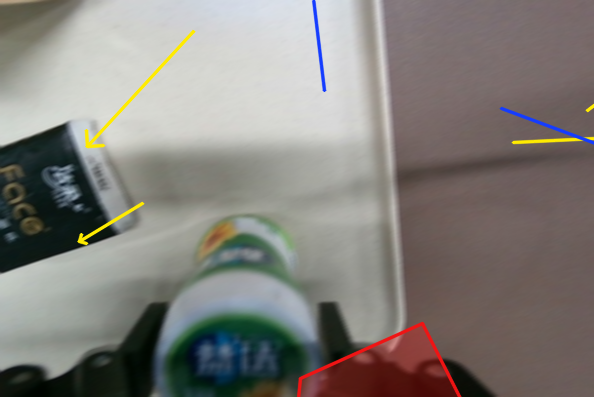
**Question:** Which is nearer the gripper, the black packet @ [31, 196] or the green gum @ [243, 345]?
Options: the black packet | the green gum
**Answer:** the green gum

